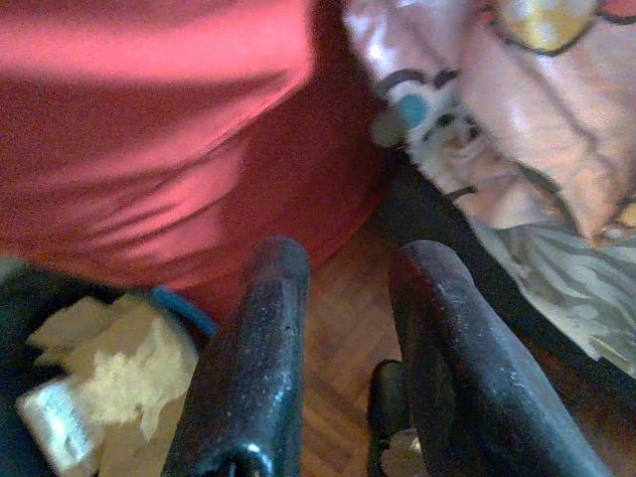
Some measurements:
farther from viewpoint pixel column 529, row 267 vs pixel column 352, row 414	pixel column 352, row 414
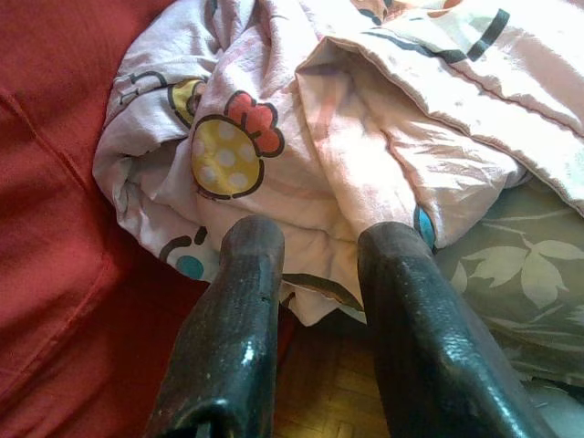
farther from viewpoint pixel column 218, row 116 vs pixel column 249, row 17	pixel column 249, row 17
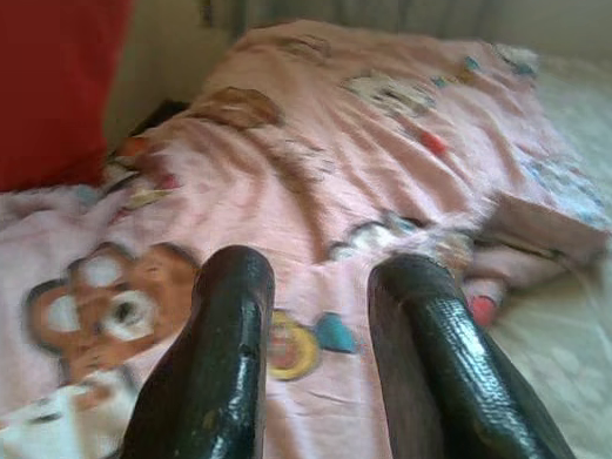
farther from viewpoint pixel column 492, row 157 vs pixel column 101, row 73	pixel column 492, row 157
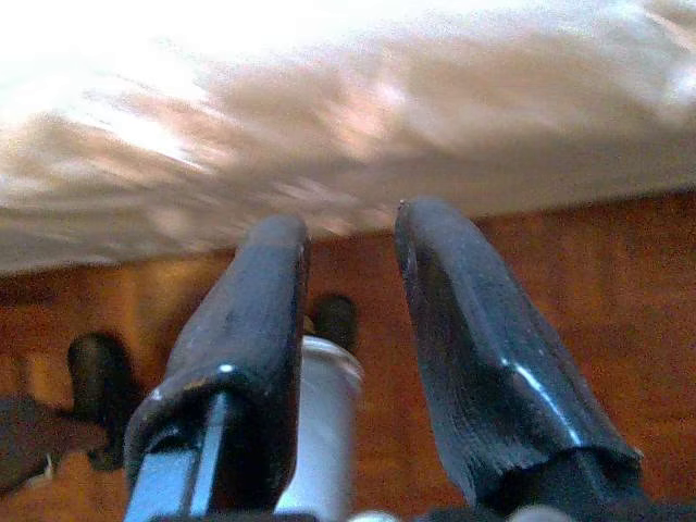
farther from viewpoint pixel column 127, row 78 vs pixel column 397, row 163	pixel column 397, row 163
